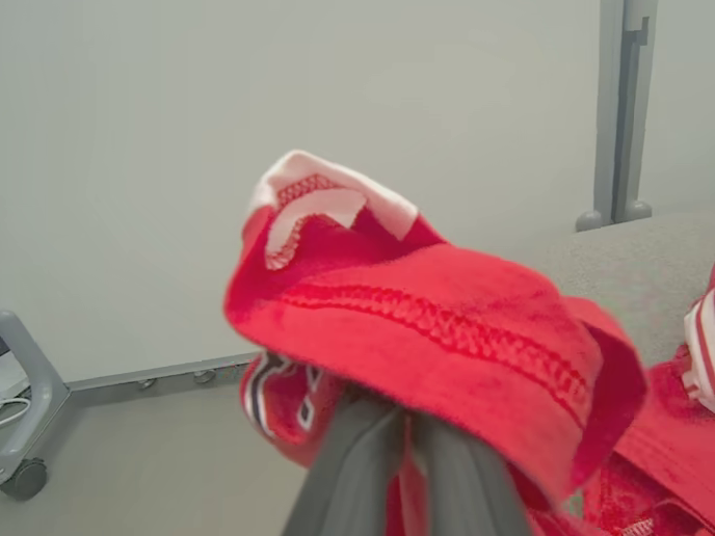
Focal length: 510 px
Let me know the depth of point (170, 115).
700 mm
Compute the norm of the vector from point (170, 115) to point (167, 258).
221 mm
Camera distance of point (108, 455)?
873 mm
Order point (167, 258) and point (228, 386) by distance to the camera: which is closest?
point (167, 258)
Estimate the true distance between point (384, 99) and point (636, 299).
438 mm
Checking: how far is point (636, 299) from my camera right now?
373 mm
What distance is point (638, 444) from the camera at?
250 mm
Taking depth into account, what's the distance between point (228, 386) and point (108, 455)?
216 mm
